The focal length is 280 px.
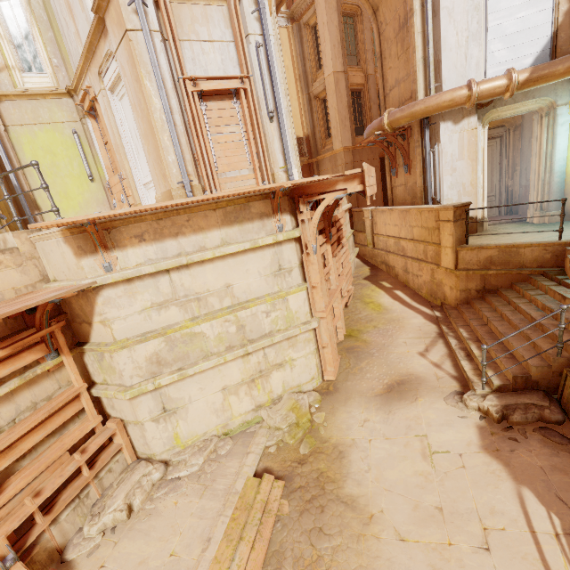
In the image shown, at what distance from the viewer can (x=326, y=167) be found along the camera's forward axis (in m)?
19.1

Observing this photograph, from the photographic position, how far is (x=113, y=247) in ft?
16.4

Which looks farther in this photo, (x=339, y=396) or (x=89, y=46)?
(x=89, y=46)

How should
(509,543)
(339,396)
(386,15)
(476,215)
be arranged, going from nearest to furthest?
(509,543) < (339,396) < (476,215) < (386,15)

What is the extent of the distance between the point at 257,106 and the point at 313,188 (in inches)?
124

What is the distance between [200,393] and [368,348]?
15.3 feet

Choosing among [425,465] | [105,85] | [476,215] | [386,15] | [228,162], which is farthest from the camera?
[386,15]

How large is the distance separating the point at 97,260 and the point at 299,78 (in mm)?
19005

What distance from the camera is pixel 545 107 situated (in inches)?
323

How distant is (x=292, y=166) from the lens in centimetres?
804

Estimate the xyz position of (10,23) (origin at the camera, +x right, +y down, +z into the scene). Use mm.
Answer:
(-9128, -8685, 9469)

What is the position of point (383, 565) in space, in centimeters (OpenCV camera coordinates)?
(138, 394, 400)

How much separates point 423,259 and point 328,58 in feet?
44.1

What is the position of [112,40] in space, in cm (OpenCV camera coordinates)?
(-399, -566, 660)

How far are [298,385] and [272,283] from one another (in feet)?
8.81

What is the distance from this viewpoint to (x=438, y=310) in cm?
920

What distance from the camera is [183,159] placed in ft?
22.6

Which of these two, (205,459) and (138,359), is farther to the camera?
(205,459)

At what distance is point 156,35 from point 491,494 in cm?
1067

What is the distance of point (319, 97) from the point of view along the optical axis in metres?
18.2

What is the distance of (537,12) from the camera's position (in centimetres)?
755

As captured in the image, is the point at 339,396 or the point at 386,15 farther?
the point at 386,15

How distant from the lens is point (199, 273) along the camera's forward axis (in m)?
5.68
